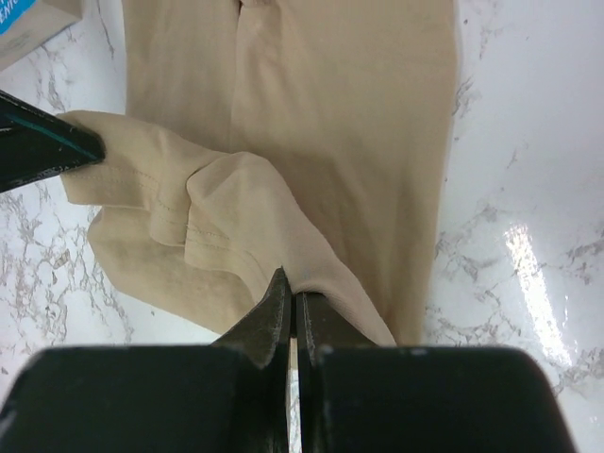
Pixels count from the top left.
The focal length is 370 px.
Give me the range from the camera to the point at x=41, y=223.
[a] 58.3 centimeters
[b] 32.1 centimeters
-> b
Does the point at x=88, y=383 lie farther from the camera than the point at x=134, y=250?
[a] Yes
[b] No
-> b
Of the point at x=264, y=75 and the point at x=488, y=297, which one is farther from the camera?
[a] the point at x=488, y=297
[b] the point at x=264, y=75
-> b
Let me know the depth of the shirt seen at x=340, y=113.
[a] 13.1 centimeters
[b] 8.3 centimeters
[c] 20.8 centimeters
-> c
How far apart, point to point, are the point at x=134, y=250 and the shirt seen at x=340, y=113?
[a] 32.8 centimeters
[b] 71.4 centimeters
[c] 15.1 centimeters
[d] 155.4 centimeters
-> c
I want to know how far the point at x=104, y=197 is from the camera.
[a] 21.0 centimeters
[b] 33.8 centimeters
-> a
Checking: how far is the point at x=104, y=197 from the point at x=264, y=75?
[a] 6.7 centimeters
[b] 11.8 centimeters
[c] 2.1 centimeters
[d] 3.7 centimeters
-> b
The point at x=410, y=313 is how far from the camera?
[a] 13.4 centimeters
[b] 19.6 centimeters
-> b
